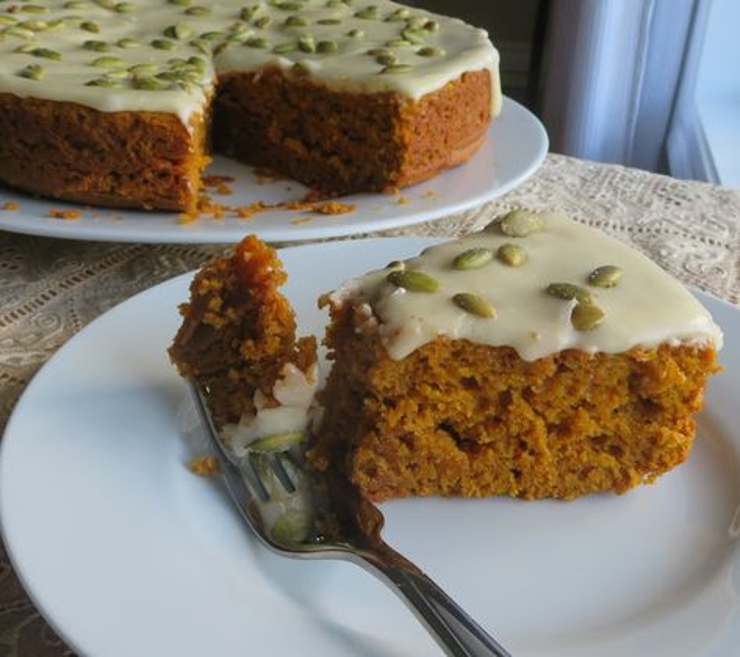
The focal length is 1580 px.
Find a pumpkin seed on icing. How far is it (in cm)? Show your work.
Pixel: (413, 280)
Endpoints: (388, 276), (438, 287)
Span in pixels = √((438 − 388)² + (287 − 276)²) = 51 px
Actual span ≈ 1.2 cm
Depth = focal length × actual span / span in pixels = 1580 × 1.2 / 51 = 37.2 cm
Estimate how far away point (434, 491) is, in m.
0.369
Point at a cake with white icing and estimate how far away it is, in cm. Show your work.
Pixel: (513, 366)
Endpoints: (323, 394), (720, 341)
Span in pixels = √((720 − 323)² + (394 − 341)²) = 401 px
Actual span ≈ 9.2 cm
Depth = focal length × actual span / span in pixels = 1580 × 9.2 / 401 = 36.2 cm
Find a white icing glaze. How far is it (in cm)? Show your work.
Pixel: (528, 297)
Endpoints: (330, 297), (703, 307)
Span in pixels = √((703 − 330)² + (307 − 297)²) = 373 px
Actual span ≈ 8.4 cm
Depth = focal length × actual span / span in pixels = 1580 × 8.4 / 373 = 35.6 cm
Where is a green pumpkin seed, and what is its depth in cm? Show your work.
Pixel: (277, 441)
Endpoints: (247, 448), (304, 437)
Span in pixels = √((304 − 247)² + (448 − 437)²) = 58 px
Actual span ≈ 1.3 cm
Depth = focal length × actual span / span in pixels = 1580 × 1.3 / 58 = 35.4 cm
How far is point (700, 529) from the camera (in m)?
0.354
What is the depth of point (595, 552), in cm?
34.9
